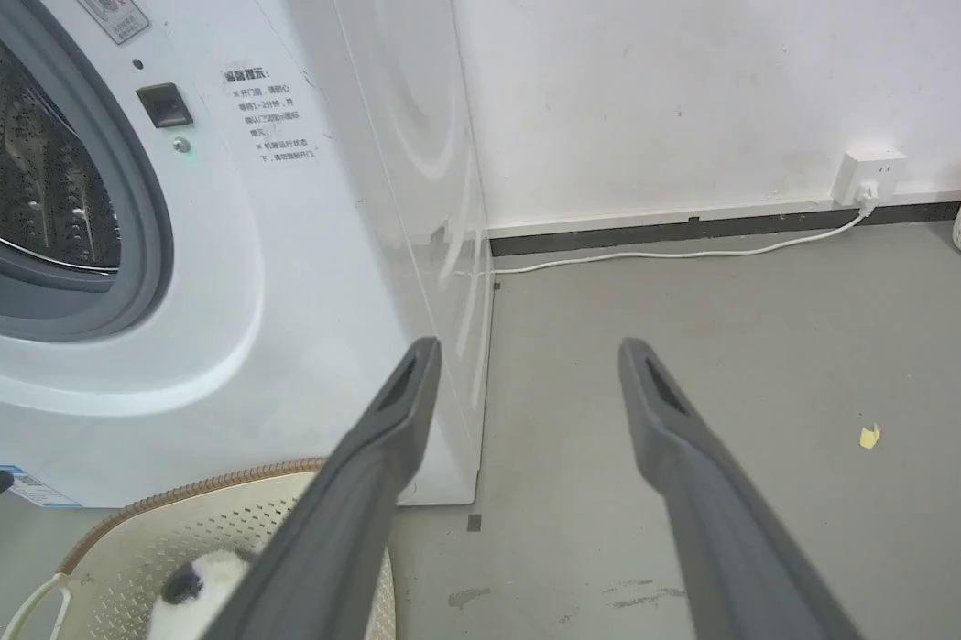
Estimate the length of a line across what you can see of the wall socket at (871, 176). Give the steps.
Physical size ≈ 11.1 cm
Endpoints: (837, 178), (902, 175)
Size in pixels = √((902 − 837)² + (178 − 175)²) = 65 px
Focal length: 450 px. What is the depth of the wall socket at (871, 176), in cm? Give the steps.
Distance from the camera = focal length × physical size / size in pixels = 450 × 11.1 / 65 = 76.8 cm
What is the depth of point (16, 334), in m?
0.373
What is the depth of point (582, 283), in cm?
84.2
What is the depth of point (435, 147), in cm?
46.3
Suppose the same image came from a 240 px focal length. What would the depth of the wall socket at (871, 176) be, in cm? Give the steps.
Distance from the camera = focal length × physical size / size in pixels = 240 × 11.1 / 65 = 41.0 cm
